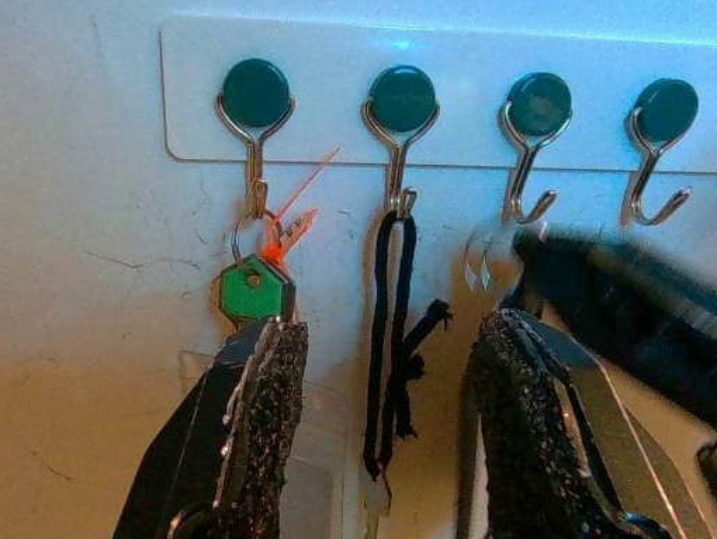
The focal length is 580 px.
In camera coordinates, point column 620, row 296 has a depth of 4.9 in.
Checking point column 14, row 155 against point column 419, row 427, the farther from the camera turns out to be point column 419, row 427.
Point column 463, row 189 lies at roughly 5.6 in from the camera.
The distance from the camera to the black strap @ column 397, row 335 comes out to 5.8 in.
